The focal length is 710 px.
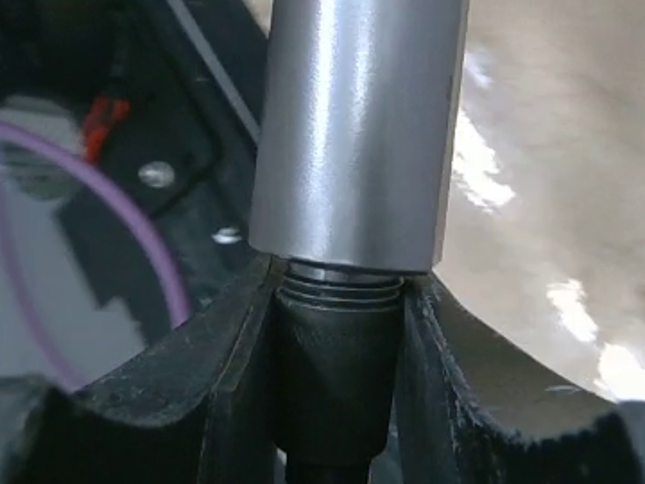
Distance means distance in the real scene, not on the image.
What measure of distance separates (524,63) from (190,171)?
0.554 feet

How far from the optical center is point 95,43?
0.344 meters

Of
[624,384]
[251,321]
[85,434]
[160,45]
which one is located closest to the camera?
[85,434]

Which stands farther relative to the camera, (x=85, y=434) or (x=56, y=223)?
(x=56, y=223)

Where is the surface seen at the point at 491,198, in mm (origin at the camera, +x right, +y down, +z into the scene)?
(69, -18, 286)

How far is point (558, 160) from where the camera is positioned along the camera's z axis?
0.892 feet

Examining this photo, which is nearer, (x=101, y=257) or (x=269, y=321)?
(x=269, y=321)

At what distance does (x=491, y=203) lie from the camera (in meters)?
0.286

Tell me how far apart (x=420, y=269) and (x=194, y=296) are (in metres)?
0.258

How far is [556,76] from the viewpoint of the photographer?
0.888ft

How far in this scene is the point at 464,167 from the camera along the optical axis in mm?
292

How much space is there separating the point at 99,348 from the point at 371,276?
12.20 inches

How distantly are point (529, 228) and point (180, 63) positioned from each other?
0.638 ft

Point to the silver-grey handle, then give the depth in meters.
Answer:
(368, 8), 0.103 meters

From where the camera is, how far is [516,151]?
0.919 feet

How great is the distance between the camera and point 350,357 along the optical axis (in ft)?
0.363

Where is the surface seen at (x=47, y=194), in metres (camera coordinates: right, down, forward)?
(-0.157, -0.027, 0.405)

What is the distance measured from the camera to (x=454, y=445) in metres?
0.065
